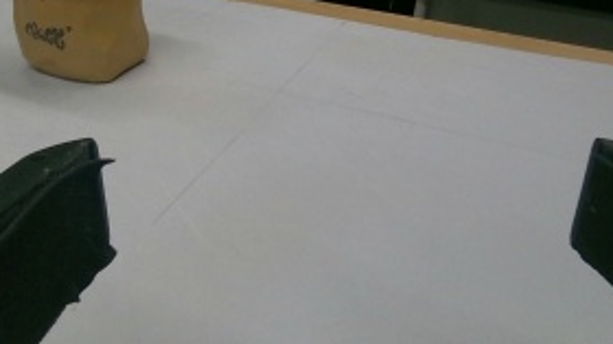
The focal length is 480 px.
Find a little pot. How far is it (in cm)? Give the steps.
Location: (77, 12)
Endpoints: (13, 15), (140, 5)
Apparent size = √((140 - 13)² + (15 - 5)²) = 127 px
Real size ≈ 7.9 cm
Depth = focal length · real size / apparent size = 480 · 7.9 / 127 = 29.9 cm
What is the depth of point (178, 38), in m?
0.383
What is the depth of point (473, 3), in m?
1.600
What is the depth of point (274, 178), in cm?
23.9
